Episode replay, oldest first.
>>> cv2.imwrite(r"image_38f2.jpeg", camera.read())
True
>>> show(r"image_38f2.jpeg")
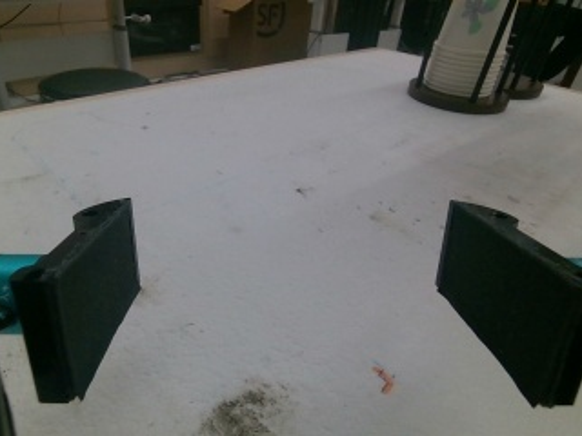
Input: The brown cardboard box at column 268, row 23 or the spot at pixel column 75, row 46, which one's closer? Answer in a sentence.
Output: The spot at pixel column 75, row 46 sits closer.
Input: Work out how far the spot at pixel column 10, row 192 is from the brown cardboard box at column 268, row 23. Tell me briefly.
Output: Best guess: 98.4 in.
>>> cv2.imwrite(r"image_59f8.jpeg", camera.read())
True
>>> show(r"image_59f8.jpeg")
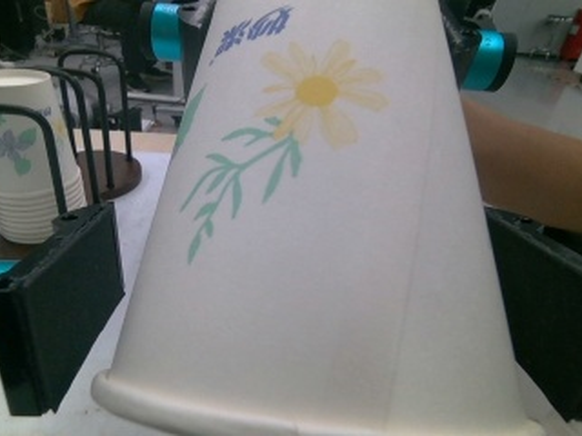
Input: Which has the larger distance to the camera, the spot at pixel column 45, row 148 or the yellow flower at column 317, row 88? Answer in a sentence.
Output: The spot at pixel column 45, row 148 is the farther one.
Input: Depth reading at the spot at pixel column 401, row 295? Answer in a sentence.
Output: The depth is 2.7 in.
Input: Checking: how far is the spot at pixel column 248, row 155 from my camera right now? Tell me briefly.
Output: Roughly 3.1 in.
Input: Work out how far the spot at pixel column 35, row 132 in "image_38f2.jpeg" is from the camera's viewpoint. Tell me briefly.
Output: Roughly 11.6 in from the viewpoint.
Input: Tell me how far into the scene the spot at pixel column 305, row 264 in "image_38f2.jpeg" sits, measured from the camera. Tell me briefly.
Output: Around 7.9 in.
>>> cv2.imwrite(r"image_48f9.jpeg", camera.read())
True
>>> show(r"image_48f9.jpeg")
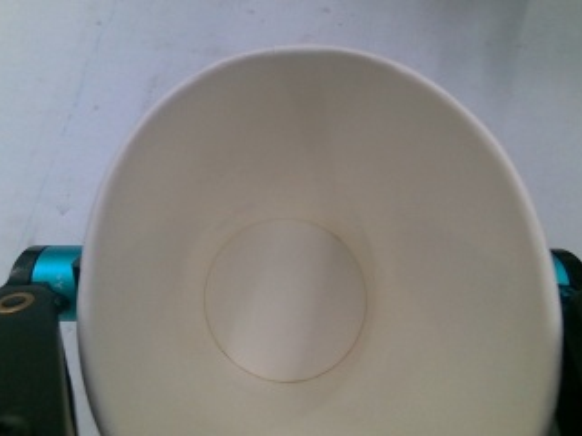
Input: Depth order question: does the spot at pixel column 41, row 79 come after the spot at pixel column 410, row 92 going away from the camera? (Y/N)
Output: Y
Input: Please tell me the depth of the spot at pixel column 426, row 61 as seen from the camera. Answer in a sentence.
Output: The camera is 7.8 in from the spot at pixel column 426, row 61.
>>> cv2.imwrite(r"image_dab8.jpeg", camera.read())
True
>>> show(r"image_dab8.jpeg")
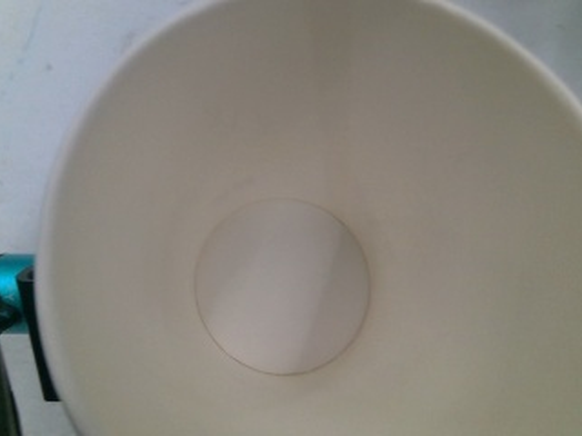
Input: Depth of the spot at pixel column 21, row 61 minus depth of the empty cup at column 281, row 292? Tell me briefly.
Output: 1.2 in behind.
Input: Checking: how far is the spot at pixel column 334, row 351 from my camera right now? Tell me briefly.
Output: Maybe 3.9 in.
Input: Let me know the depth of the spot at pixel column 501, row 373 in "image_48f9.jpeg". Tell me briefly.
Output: 3.0 in from the camera.
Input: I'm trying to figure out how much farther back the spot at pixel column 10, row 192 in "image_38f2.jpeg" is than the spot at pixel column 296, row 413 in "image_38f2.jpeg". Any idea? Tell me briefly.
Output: Something like 3.5 in.
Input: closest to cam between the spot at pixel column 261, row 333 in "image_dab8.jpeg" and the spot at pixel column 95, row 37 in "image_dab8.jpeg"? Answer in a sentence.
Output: The nearer one is the spot at pixel column 261, row 333 in "image_dab8.jpeg".
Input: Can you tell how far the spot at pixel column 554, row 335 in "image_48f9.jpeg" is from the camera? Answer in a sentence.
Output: It's roughly 2.8 in from the lens.
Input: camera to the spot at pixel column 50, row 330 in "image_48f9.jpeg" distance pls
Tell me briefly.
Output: Estimated at 2.3 in.
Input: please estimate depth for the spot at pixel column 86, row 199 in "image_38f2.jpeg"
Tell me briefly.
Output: Estimated at 8.9 in.
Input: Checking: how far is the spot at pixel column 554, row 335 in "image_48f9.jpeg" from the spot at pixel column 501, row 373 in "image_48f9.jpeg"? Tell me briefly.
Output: Around 0.5 in, point to point.
